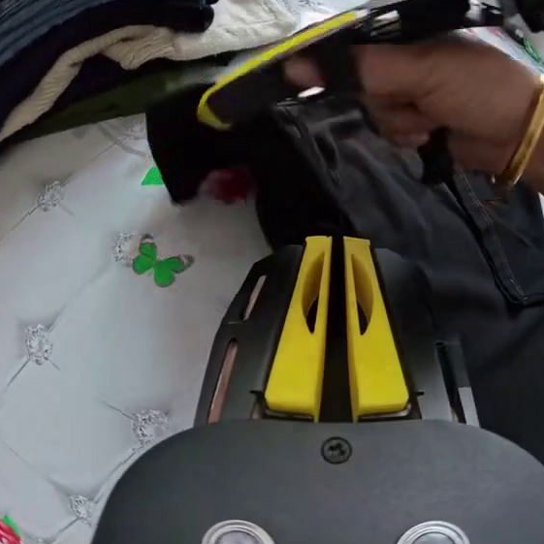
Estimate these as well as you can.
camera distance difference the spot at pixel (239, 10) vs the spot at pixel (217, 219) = 62 millimeters
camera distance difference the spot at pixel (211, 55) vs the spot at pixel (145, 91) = 45 millimeters
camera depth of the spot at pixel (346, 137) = 325 millimeters
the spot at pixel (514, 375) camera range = 242 millimeters
